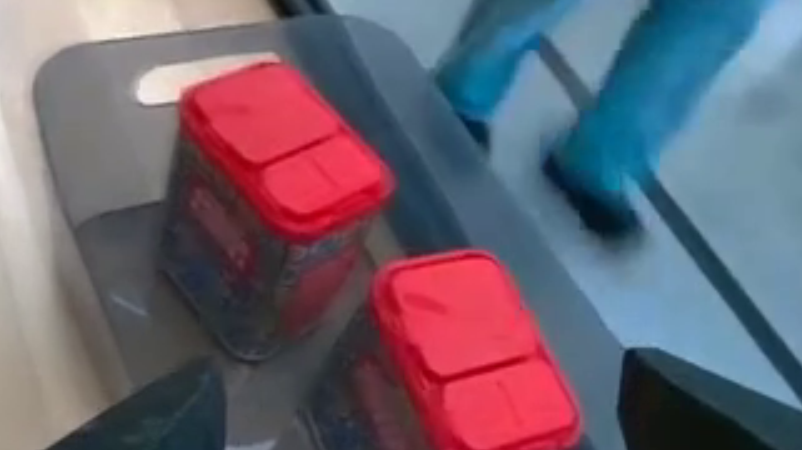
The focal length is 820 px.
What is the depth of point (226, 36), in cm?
29.0
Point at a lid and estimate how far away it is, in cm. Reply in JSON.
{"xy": [485, 386], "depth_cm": 22.3}
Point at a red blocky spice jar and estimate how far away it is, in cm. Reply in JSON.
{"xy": [281, 183], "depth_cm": 24.3}
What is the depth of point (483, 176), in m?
0.28
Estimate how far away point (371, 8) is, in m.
1.88
